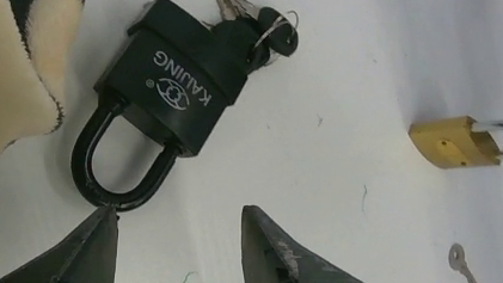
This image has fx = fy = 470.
The left-right offset of the brass padlock with respect to the end effector is 183mm right.
To be level with the brass padlock, the gripper must still advance 121mm.
Relative to the jaws, the side-to-side position of the key seen at column 277, row 31 is 52mm right.
